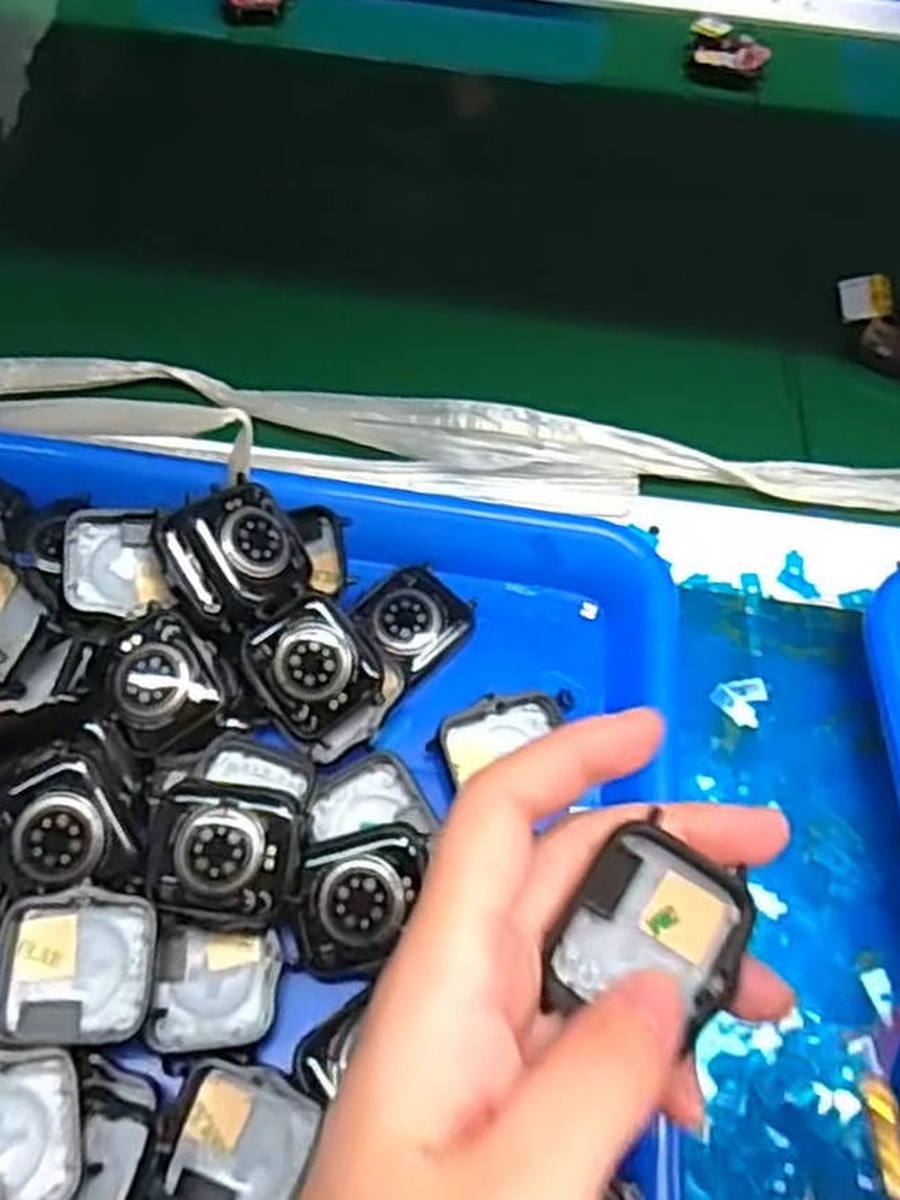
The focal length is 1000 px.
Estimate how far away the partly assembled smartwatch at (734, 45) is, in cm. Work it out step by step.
Opposite edges: (690, 41), (771, 57)
Physical size ~ 5.1 cm
Size in pixels = sqrt((771 - 690)**2 + (57 - 41)**2) = 83 px
Depth = focal length * physical size / size in pixels = 1000 * 5.1 / 83 = 61.4 cm
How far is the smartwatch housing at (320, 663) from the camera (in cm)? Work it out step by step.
Opposite edges: (279, 617), (345, 721)
Physical size ~ 4.1 cm
Size in pixels = sqrt((345 - 279)**2 + (721 - 617)**2) = 123 px
Depth = focal length * physical size / size in pixels = 1000 * 4.1 / 123 = 33.3 cm
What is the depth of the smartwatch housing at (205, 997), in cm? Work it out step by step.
Opposite edges: (152, 989), (278, 989)
Physical size ~ 3.6 cm
Size in pixels = 278 - 152 = 126 px
Depth = focal length * physical size / size in pixels = 1000 * 3.6 / 126 = 28.6 cm
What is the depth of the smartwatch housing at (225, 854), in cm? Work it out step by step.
Opposite edges: (147, 854), (301, 854)
Physical size ~ 4.5 cm
Size in pixels = 301 - 147 = 154 px
Depth = focal length * physical size / size in pixels = 1000 * 4.5 / 154 = 29.2 cm
